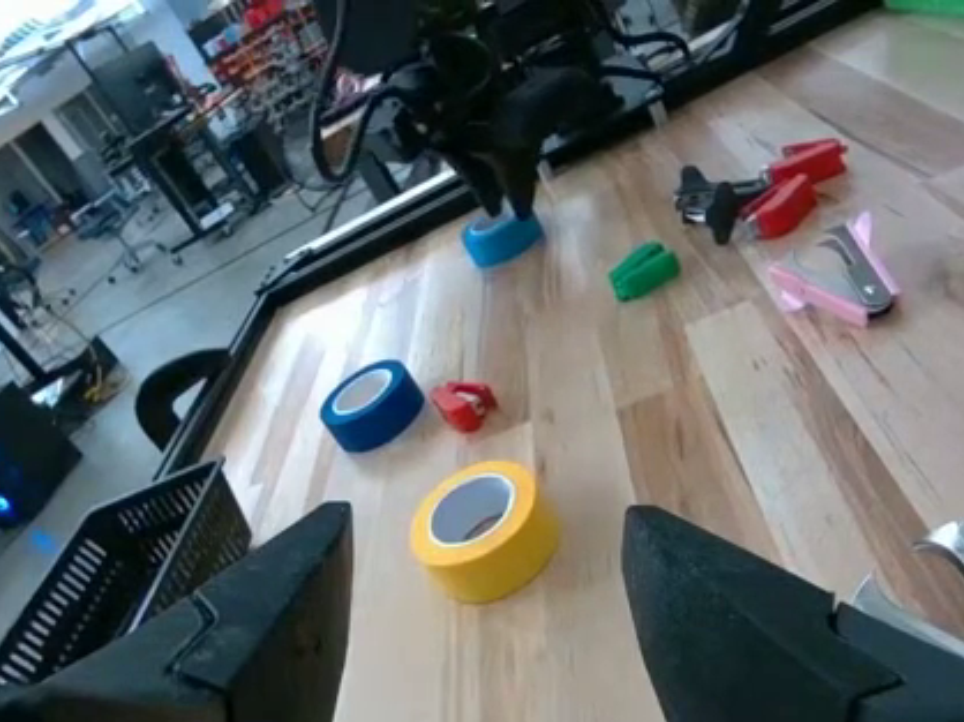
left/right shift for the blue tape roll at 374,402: left 4.7 centimetres
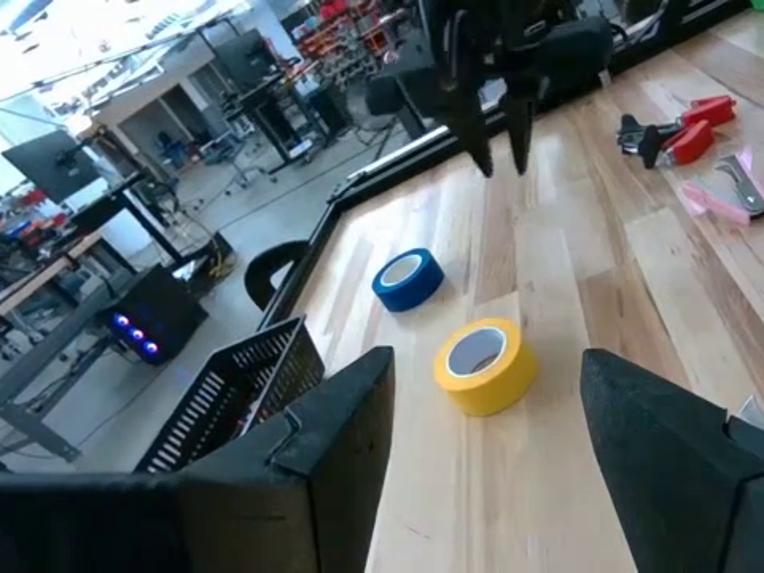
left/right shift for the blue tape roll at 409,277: left 4.7 centimetres
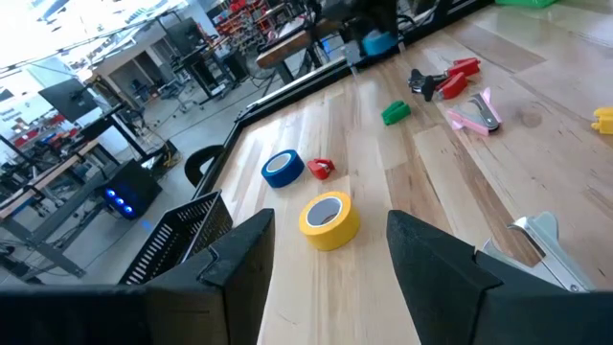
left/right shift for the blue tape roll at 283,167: left 4.7 centimetres
